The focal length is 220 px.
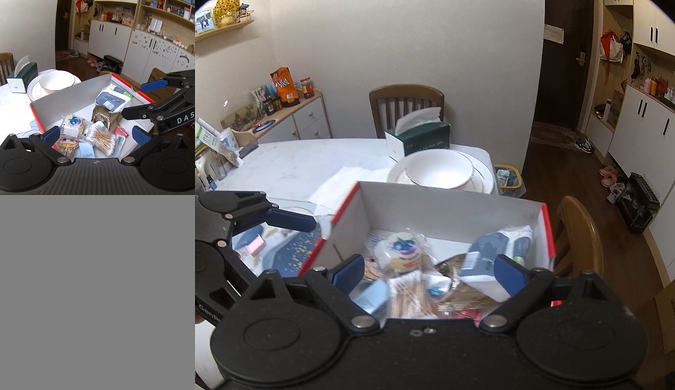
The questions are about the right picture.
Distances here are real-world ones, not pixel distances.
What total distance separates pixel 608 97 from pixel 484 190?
103.76 inches

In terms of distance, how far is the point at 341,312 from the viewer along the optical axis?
58 mm

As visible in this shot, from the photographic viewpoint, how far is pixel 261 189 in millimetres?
504

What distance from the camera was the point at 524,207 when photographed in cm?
29.0

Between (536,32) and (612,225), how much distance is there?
4.754 feet

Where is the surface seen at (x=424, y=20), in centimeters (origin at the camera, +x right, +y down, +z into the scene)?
(-3.2, -91.5, 83.1)

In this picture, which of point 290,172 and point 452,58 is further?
point 452,58

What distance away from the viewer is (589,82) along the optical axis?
6.261ft

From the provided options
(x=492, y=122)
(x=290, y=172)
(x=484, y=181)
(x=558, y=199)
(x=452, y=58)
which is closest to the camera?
(x=484, y=181)

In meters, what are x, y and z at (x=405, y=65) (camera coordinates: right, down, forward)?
(-0.136, -0.741, 1.017)

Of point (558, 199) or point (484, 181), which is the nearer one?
point (484, 181)

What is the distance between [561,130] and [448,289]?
293.0 cm

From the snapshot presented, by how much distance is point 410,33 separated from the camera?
88.8 cm

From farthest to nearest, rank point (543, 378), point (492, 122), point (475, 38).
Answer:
point (492, 122) → point (475, 38) → point (543, 378)

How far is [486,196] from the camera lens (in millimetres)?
295

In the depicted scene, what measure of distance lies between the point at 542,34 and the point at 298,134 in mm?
1401

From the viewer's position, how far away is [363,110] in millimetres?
1238

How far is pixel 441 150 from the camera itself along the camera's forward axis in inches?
16.25

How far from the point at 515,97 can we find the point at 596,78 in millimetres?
1909

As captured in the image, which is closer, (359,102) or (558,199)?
(359,102)

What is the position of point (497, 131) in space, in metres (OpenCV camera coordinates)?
(0.387, -0.423, 1.204)

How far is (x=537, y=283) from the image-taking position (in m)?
0.079

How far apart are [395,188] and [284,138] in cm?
99.0
